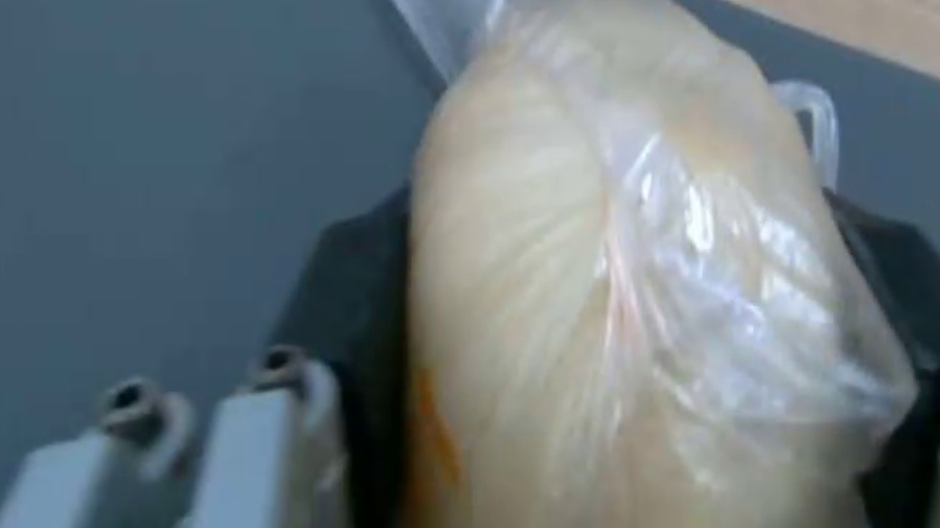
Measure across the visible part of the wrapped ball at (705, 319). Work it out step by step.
Actual span: about 6.2 cm
Edge pixels: (407, 298), (898, 334)
Span in the image = sqrt((898 - 407)^2 + (334 - 298)^2) = 492 px
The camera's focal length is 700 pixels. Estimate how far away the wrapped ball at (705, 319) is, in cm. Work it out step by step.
Depth = focal length * actual span / span in the image = 700 * 6.2 / 492 = 8.8 cm
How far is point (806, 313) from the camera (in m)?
0.09
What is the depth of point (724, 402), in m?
0.08
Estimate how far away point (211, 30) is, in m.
0.15
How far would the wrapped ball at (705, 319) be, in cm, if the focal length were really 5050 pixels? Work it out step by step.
Depth = focal length * actual span / span in the image = 5050 * 6.2 / 492 = 63.6 cm
